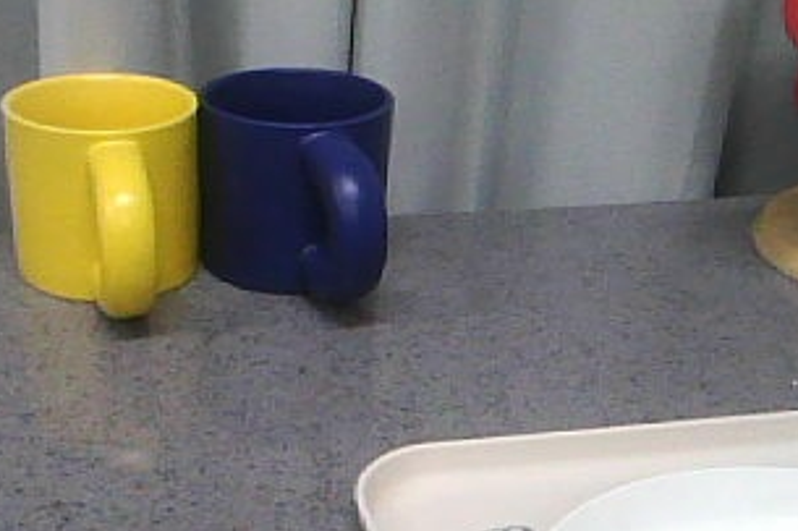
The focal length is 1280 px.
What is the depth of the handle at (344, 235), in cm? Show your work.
True size ~ 7.0 cm
Endpoints: (344, 137), (344, 302)
Size in the image = 302 - 137 = 165 px
Depth = focal length * true size / size in the image = 1280 * 7.0 / 165 = 54.3 cm
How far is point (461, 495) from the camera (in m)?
0.448
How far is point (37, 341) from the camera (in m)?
0.550
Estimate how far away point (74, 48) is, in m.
0.615
